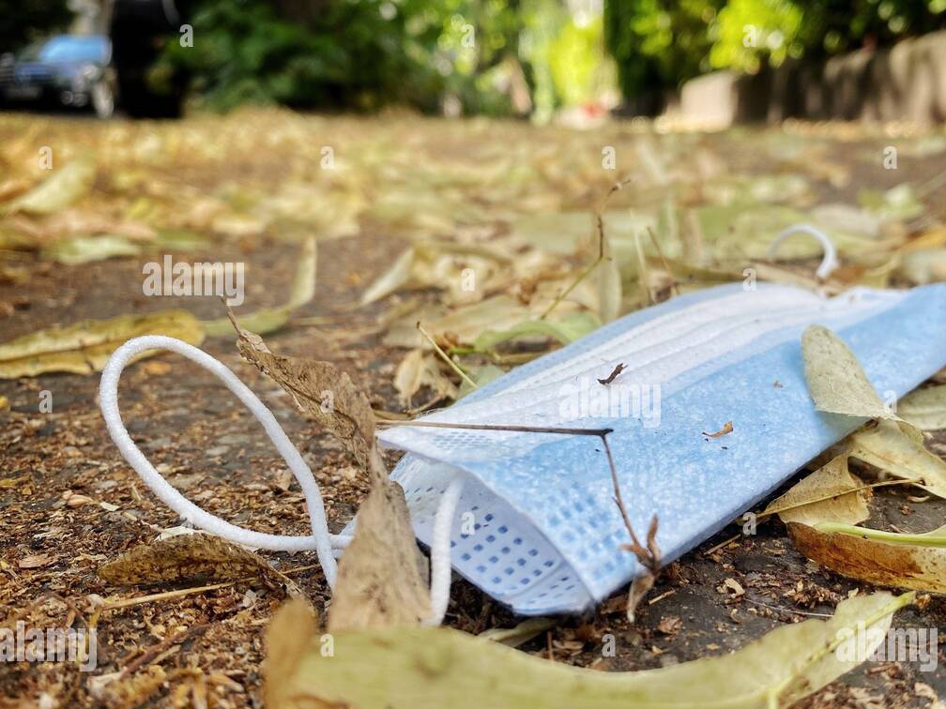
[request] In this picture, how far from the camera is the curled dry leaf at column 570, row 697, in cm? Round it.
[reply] 22
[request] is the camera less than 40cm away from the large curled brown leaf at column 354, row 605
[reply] yes
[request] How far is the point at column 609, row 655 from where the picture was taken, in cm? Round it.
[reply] 26
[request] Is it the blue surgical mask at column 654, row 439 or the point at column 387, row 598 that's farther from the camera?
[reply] blue surgical mask at column 654, row 439
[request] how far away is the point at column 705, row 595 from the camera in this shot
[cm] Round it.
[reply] 28
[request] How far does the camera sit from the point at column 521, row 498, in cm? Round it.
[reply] 26
